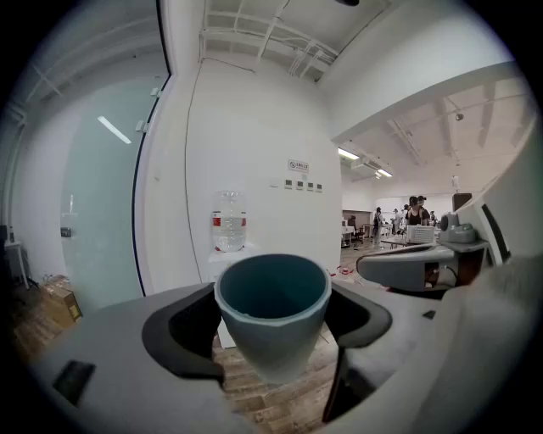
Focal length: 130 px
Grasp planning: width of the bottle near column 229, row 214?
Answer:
The bottle near column 229, row 214 measures 23.4 centimetres across.
